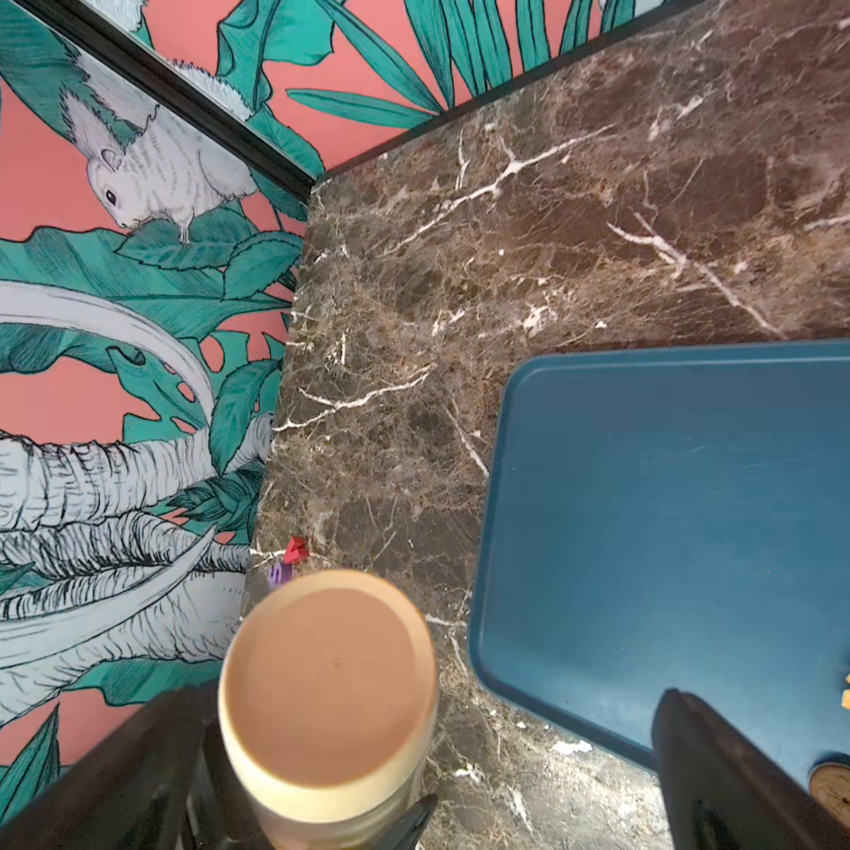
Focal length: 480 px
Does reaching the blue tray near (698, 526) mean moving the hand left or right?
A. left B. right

B. right

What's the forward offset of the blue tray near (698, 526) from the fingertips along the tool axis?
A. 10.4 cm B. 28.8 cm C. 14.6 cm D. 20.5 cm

D. 20.5 cm

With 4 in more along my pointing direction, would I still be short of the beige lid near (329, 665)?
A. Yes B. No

B. No

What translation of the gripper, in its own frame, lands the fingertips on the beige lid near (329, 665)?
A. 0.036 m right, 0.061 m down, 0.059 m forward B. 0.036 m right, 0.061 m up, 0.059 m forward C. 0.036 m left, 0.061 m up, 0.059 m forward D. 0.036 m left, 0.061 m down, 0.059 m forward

D. 0.036 m left, 0.061 m down, 0.059 m forward

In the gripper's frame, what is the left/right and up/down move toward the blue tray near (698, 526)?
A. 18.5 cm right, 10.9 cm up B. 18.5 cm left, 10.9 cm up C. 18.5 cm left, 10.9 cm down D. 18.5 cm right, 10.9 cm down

D. 18.5 cm right, 10.9 cm down

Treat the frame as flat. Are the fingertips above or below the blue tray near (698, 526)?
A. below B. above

A. below

